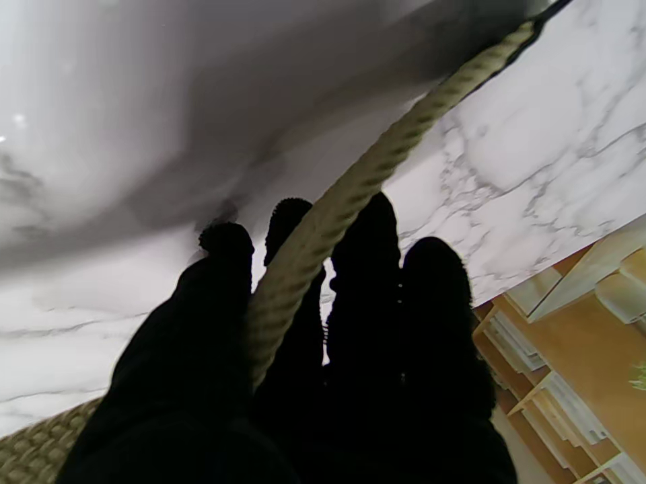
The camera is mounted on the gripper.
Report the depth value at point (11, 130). Approx. 7.2cm.
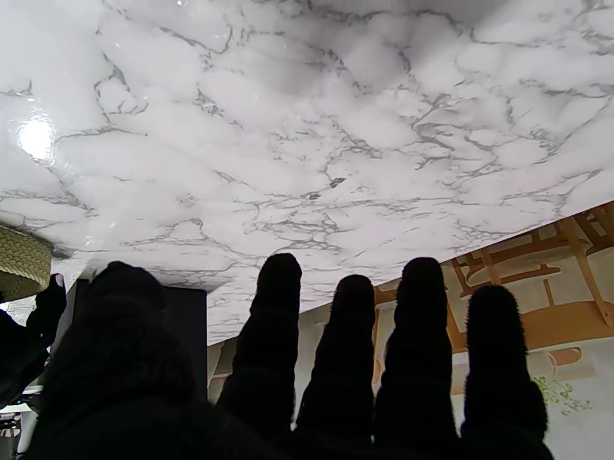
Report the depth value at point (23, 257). Approx. 27.8cm.
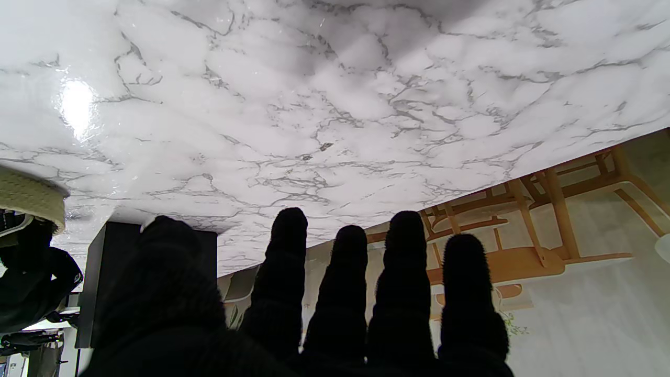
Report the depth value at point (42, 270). Approx. 25.8cm.
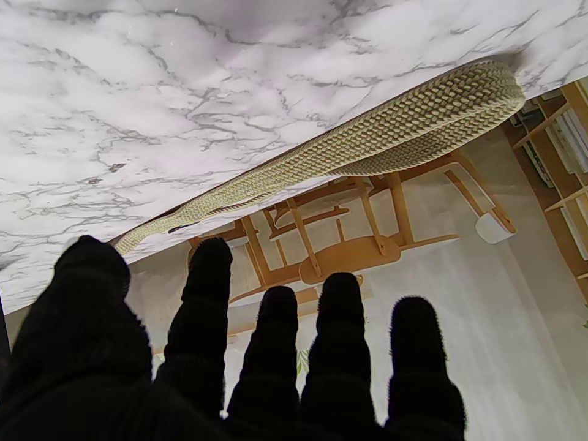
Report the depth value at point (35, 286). Approx. 51.7cm.
